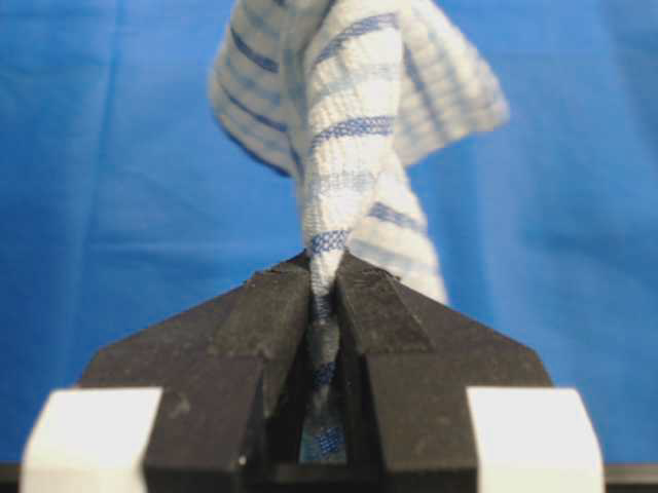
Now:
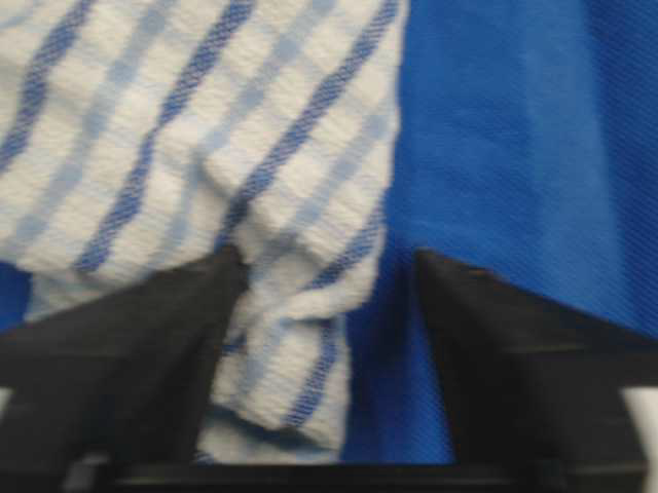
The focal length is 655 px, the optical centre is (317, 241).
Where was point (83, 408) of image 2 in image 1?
on the gripper
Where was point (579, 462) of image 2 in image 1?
on the gripper
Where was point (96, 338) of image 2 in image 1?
on the gripper
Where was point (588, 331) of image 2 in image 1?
on the gripper
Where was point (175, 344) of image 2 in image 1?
on the gripper
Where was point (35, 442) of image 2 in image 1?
on the gripper
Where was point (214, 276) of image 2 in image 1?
on the gripper
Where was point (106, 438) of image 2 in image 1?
on the gripper
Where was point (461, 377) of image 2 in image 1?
on the gripper
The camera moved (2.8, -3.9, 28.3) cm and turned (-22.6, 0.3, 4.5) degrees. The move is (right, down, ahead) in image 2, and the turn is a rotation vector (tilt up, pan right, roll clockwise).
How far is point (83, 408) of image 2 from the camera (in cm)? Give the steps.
Match in image 1: it moves with the camera, so can't triangulate
Depth by eye ≈ 9.0 cm
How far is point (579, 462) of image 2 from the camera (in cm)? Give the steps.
Match in image 1: it moves with the camera, so can't triangulate
Depth by eye ≈ 8.5 cm
